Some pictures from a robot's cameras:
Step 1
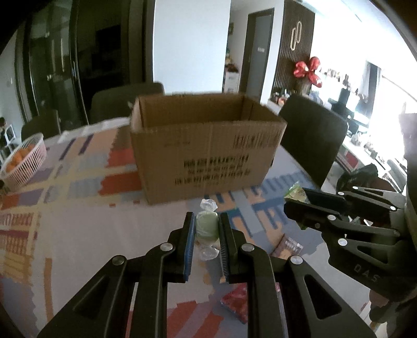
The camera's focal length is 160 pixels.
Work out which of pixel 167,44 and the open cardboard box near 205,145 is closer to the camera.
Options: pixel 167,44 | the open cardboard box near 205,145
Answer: the open cardboard box near 205,145
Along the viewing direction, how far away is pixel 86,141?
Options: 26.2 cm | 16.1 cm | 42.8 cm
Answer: 42.8 cm
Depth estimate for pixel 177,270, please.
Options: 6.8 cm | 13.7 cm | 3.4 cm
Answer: 6.8 cm
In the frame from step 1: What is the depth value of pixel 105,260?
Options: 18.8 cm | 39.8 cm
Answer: 18.8 cm
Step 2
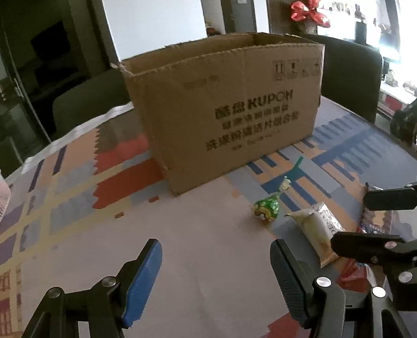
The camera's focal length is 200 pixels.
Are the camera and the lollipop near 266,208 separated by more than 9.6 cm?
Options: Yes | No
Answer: Yes
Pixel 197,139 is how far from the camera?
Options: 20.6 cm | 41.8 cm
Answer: 20.6 cm
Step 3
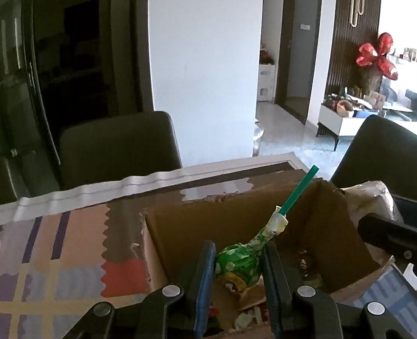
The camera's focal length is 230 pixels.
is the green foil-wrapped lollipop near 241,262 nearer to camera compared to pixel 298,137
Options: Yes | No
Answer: Yes
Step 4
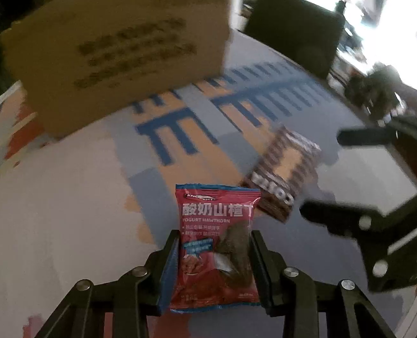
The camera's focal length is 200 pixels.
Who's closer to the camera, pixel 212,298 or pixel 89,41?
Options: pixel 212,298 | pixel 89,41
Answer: pixel 212,298
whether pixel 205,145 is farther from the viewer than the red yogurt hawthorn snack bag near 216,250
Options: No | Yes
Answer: Yes
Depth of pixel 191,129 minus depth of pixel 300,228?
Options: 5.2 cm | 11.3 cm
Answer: 5.2 cm
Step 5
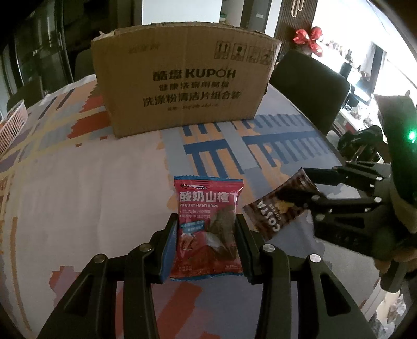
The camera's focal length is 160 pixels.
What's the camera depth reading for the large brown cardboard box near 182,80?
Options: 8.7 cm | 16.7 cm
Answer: 16.7 cm
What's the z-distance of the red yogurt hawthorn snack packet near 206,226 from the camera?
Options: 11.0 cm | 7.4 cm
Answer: 11.0 cm
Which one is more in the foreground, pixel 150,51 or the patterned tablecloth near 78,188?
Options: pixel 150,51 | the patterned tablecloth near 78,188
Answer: pixel 150,51
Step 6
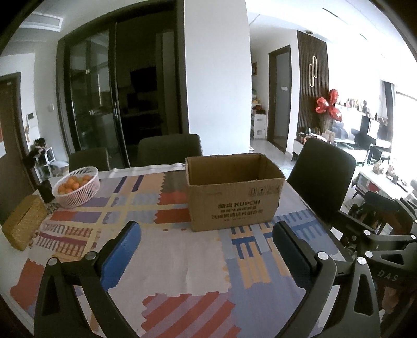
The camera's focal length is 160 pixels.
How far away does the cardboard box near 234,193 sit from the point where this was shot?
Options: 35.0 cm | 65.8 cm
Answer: 35.0 cm
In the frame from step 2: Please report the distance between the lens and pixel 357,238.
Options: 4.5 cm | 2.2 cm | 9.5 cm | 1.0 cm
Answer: 9.5 cm
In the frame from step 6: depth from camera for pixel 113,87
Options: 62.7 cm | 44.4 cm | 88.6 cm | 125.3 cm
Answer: 125.3 cm
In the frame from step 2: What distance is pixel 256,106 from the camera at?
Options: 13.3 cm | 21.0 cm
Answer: 21.0 cm
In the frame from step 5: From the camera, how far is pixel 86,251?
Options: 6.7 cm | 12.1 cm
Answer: 12.1 cm
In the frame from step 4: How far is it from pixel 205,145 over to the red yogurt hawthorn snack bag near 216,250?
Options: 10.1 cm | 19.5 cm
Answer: 10.1 cm
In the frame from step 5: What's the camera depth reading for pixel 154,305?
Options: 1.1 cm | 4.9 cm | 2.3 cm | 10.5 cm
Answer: 10.5 cm
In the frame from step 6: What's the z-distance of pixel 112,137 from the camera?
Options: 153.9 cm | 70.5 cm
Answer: 153.9 cm
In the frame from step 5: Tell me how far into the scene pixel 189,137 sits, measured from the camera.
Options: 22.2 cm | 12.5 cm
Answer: 22.2 cm
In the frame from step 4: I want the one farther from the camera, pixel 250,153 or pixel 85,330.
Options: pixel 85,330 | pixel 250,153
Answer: pixel 250,153
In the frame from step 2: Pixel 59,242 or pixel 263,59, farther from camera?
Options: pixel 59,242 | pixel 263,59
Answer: pixel 59,242
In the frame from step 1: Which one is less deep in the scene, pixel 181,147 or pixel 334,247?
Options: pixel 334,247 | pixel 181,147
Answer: pixel 334,247
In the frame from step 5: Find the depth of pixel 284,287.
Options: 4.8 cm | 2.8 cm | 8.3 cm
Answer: 4.8 cm
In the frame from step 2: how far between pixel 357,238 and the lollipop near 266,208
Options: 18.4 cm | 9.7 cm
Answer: 9.7 cm
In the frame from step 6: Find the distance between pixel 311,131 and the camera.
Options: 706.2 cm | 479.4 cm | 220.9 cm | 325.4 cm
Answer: 220.9 cm
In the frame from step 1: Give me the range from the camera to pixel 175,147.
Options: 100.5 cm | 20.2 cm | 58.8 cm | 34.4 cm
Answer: 20.2 cm
